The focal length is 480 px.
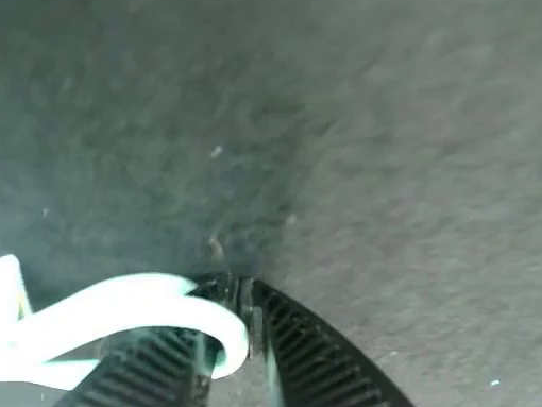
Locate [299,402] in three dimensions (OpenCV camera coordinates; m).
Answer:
(0.005, 0.038, 0.089)

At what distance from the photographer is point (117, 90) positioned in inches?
4.19

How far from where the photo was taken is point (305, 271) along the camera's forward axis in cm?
13.8

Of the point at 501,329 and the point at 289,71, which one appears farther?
the point at 501,329

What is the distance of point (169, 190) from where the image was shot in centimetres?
12.4

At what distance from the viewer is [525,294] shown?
0.454 feet

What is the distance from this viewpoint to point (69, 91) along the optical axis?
108 mm

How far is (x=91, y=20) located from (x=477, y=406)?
0.585 ft

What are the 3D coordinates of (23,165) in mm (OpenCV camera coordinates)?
(-63, -10, 123)

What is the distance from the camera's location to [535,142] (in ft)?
0.351

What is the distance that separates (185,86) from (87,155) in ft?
0.109

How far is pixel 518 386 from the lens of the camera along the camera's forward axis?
0.167 metres

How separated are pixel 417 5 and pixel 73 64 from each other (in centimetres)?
7.1

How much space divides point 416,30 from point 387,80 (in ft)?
0.036

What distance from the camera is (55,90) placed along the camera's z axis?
0.354ft

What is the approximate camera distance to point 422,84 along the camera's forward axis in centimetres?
10.1

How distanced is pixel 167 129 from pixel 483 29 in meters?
0.069

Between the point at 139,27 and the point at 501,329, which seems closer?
the point at 139,27

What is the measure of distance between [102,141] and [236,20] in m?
0.044

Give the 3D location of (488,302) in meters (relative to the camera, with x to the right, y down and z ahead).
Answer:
(0.065, 0.029, 0.142)
